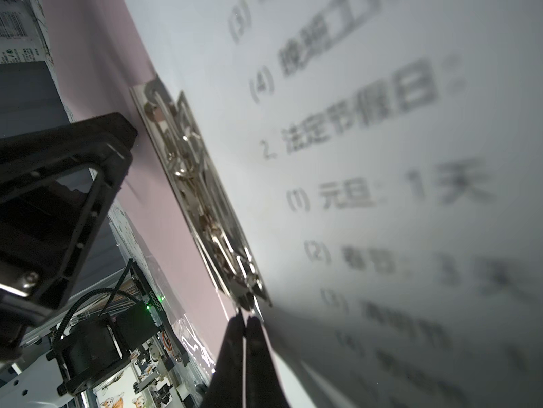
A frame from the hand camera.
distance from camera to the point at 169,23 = 52 mm.
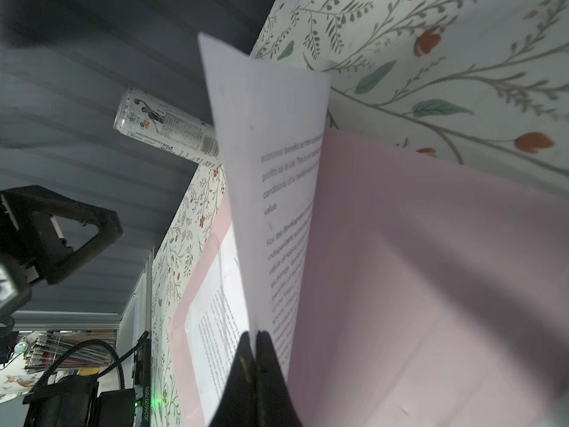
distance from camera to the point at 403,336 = 130 mm.
